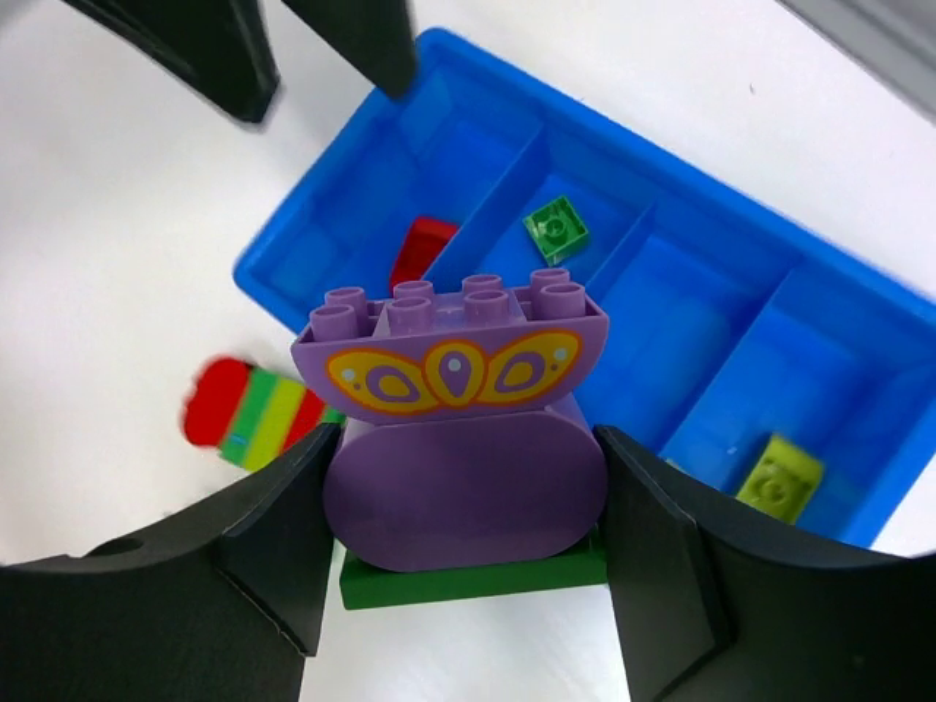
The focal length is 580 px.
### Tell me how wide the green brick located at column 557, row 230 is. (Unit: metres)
Around 0.033 metres, I'd say.

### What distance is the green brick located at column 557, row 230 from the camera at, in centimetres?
Somewhere near 37.3 centimetres.

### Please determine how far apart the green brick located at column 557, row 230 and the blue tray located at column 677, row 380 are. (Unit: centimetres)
Somewhere around 12.2 centimetres.

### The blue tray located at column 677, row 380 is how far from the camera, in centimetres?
Maybe 35.5 centimetres.

